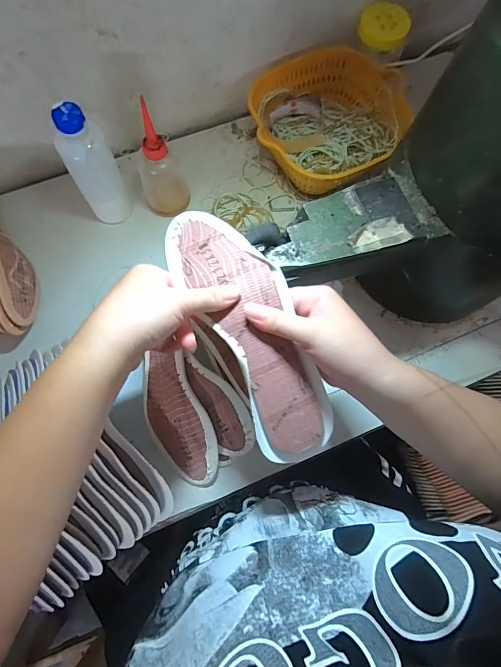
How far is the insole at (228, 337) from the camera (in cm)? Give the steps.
Opposite edges: (196, 211), (306, 459)
Physical size ≈ 24.5 cm
Apparent size = √((306 − 196)² + (459 − 211)²) = 271 px
Focal length ≈ 370 px
Depth = focal length × physical size ÷ apparent size = 370 × 24.5 ÷ 271 = 33.5 cm
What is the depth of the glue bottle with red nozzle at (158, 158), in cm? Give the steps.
Opposite edges: (139, 99), (189, 201)
Physical size ≈ 15.2 cm
Apparent size = √((189 − 139)² + (201 − 99)²) = 114 px
Depth = focal length × physical size ÷ apparent size = 370 × 15.2 ÷ 114 = 49.3 cm
